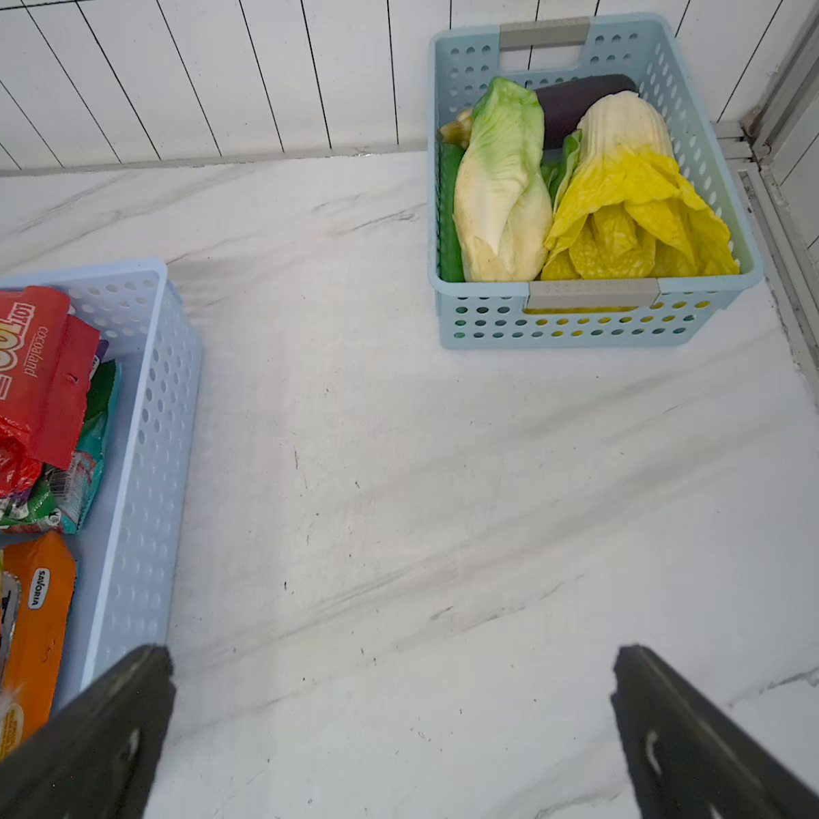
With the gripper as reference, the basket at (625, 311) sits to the right.
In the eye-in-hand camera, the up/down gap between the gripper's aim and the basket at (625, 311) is 0.3 cm up.
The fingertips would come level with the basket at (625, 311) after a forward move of 25.1 cm.
